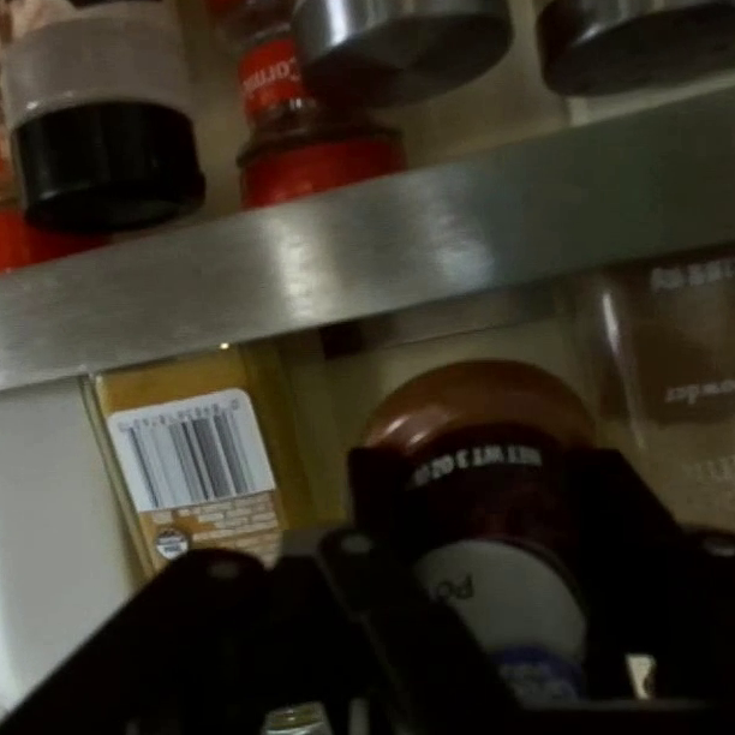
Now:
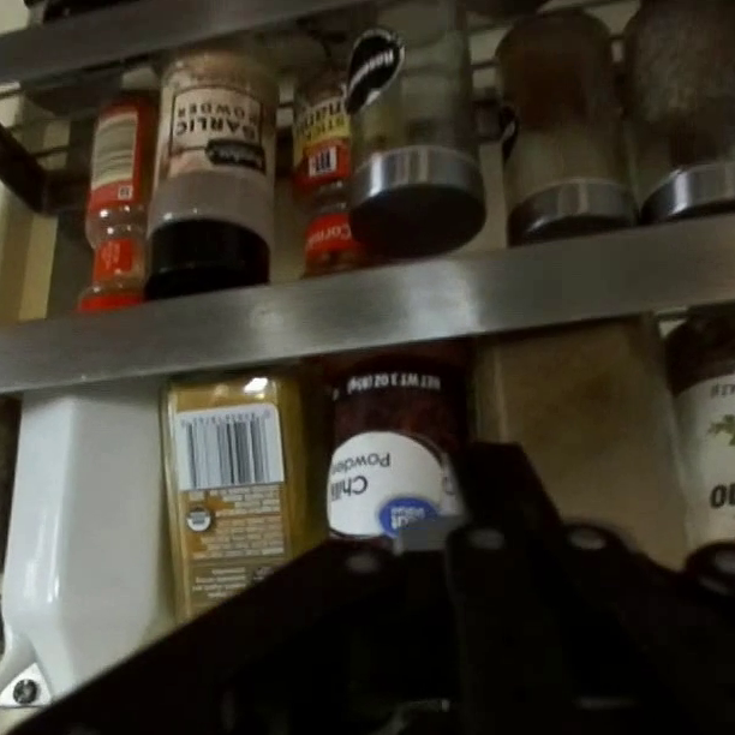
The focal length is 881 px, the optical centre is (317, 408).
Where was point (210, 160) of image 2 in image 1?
[70, 0]
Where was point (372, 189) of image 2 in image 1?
[334, 32]
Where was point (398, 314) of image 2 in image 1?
[409, 256]
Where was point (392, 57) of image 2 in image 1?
out of view
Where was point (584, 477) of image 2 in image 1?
[719, 478]
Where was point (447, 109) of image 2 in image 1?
out of view
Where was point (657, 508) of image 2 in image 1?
out of view
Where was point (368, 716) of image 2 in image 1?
on the gripper
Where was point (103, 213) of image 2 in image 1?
out of view
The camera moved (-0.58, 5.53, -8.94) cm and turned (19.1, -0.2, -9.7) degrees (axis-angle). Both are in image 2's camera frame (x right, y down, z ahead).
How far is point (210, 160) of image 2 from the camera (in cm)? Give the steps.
Match in image 1: (70, 0)
Lens distortion: small
Corrected for the turn = (70, 0) rotated by (-19.1, 0.2, 9.7) degrees = (138, 287)
Parallax in y = 287 - 160 = 127 px
Pixels from centre = 287 - 408 = -121 px
Depth = (focal length · move down - pixels from centre · move ahead) / parallax = (881 · 5.53 - (-121) · (-8.94)) / 127 = (4871.93 - 1081.74) / 127 = 3790.19 / 127 = 29.8 cm
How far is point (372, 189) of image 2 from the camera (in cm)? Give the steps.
Match in image 1: (334, 32)
Lens distortion: small
Corrected for the turn = (334, 32) rotated by (-19.1, 0.2, 9.7) degrees = (370, 353)
Parallax in y = 353 - 189 = 164 px
Pixels from centre = 353 - 408 = -55 px
Depth = (focal length · move down - pixels from centre · move ahead) / parallax = (881 · 5.53 - (-55) · (-8.94)) / 164 = (4871.93 - 491.7) / 164 = 4380.23 / 164 = 26.7 cm
